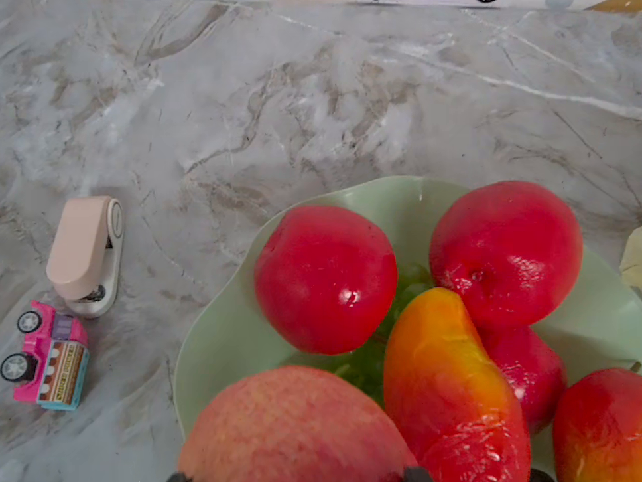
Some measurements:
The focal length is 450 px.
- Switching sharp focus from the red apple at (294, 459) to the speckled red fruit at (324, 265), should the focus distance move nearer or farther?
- Farther.
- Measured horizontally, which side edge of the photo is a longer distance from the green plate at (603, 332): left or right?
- Left.
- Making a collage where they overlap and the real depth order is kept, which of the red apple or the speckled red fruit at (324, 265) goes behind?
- The speckled red fruit.
